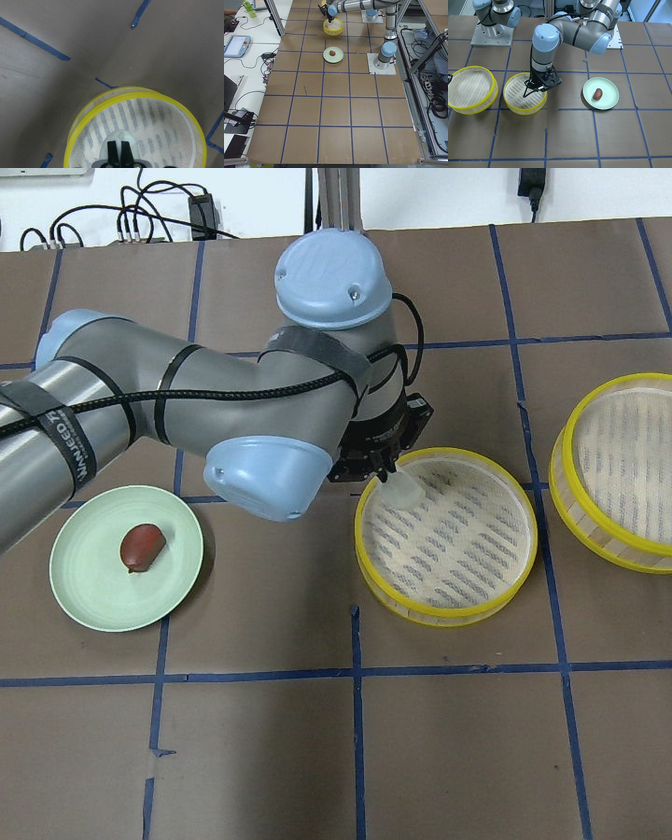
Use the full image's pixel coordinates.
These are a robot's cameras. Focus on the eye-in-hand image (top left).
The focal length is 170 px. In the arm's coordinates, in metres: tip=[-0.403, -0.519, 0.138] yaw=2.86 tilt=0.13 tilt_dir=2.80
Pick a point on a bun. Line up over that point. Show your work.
Bun: pixel (121, 136)
Spot straight below the gripper: (106, 126)
Error right in the image ≈ 0.006 m
Error up in the image ≈ 0.013 m, after correcting for the viewing angle (in raw pixels, the point is below the landing spot)
Image right, in the arm's axes = (cos(yaw), sin(yaw)) = (cos(2.86), sin(2.86)) = (-0.961, 0.278)
Image up, in the arm's axes = (-sin(yaw), cos(yaw)) = (-0.278, -0.961)
Move = error right × image right + error up × image up = 0.006 × (-0.961, 0.278) + 0.013 × (-0.278, -0.961) = (-0.009, -0.011) m
New position = tip + move = (-0.403, -0.519) + (-0.009, -0.011) = (-0.412, -0.530) m
Distance to move = √((-0.009)² + (-0.011)²) = 0.014 m
Already lined up (within 0.02 m)? 0.014 < 0.02, so yes
